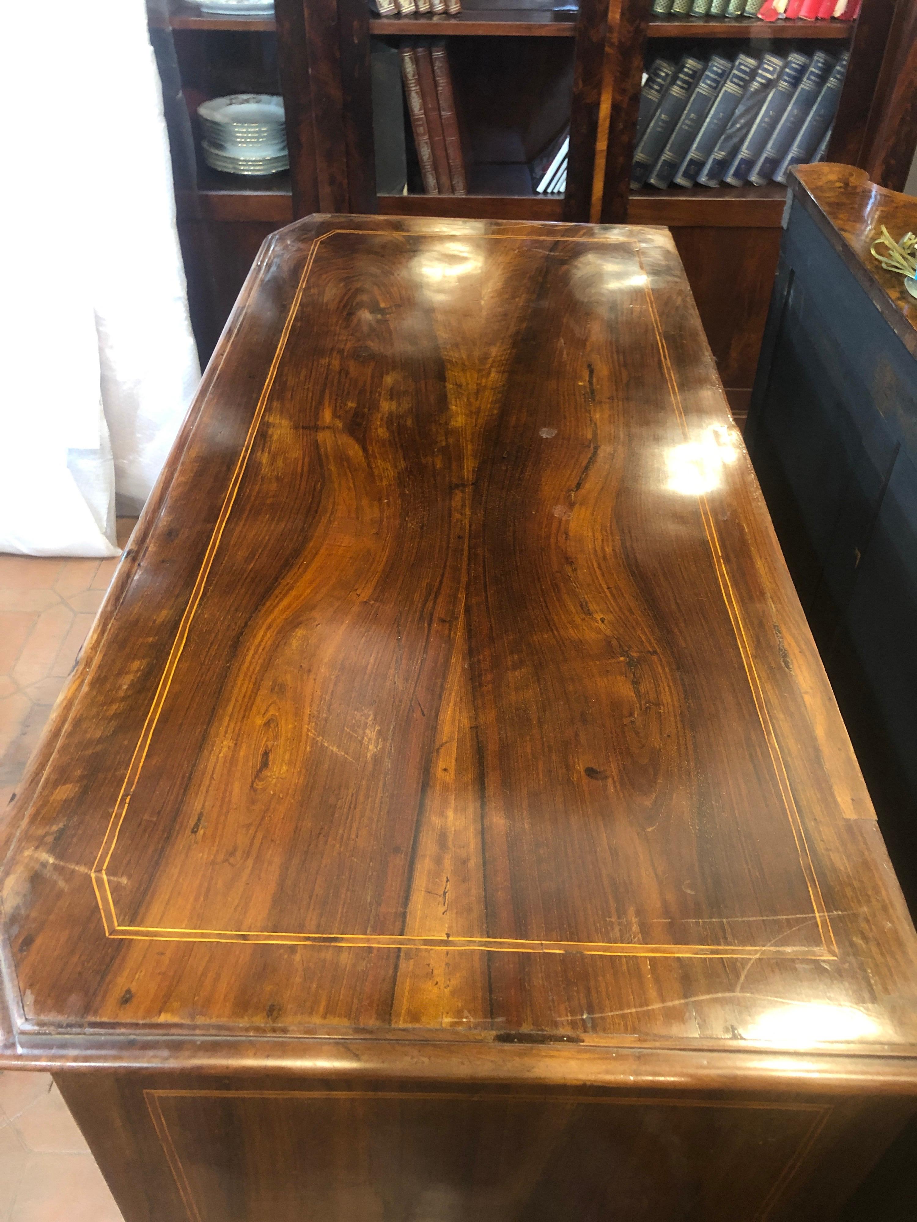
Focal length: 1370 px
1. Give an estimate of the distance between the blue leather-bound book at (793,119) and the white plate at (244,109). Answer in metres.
1.1 meters
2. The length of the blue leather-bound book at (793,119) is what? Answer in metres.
0.3 meters
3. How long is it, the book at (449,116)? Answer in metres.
0.3 meters
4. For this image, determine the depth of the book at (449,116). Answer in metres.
2.7 meters
